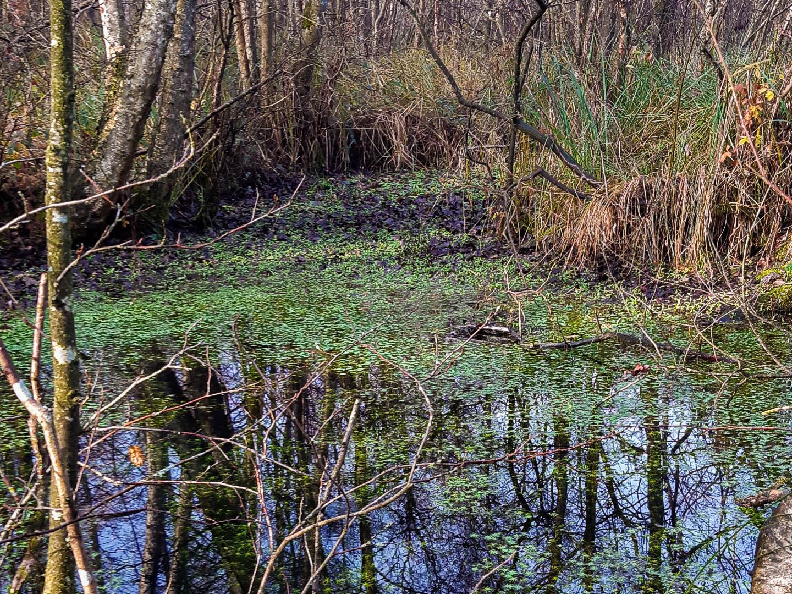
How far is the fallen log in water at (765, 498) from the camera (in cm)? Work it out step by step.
Opposite edges: (738, 505), (788, 490)
Actual size ≈ 14.6 cm
Size in the image = √((788 - 738)² + (505 - 490)²) = 52 px
Focal length ≈ 850 px
Distance from the camera = focal length × actual size / size in the image = 850 × 14.6 / 52 = 238.7 cm
